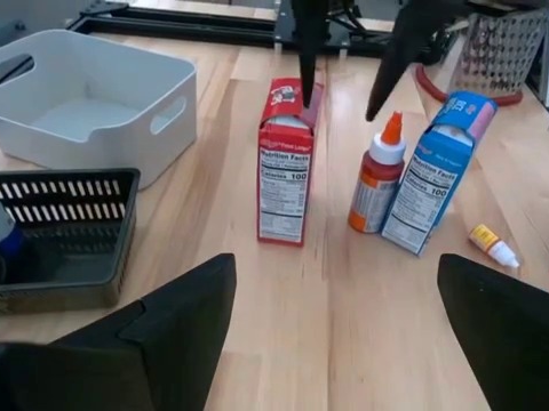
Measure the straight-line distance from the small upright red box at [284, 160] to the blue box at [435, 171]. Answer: 11 cm
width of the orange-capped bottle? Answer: 3 cm
